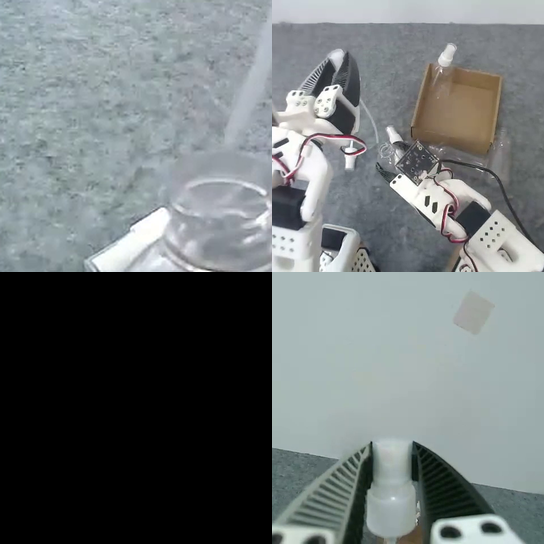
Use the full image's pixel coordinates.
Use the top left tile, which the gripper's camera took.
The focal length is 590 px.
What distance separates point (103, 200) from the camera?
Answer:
about 10.6 inches
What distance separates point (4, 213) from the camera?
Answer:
about 10.5 inches
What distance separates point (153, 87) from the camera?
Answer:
about 12.4 inches
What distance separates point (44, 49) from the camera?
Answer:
about 13.1 inches
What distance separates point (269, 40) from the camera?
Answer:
about 13.3 inches
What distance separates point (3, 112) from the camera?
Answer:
about 12.0 inches
